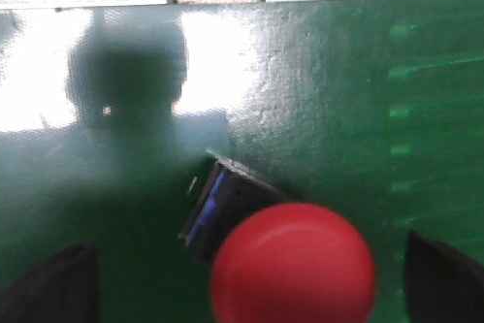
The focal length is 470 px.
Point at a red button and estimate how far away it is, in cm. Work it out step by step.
Pixel: (294, 275)
Edges: (211, 286), (374, 286)
Apparent size = 374 - 211 = 163 px
Actual size ≈ 4.4 cm
Distance from the camera = focal length * actual size / apparent size = 470 * 4.4 / 163 = 12.7 cm
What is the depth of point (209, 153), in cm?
17.5
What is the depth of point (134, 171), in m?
0.170
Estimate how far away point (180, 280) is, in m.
0.178
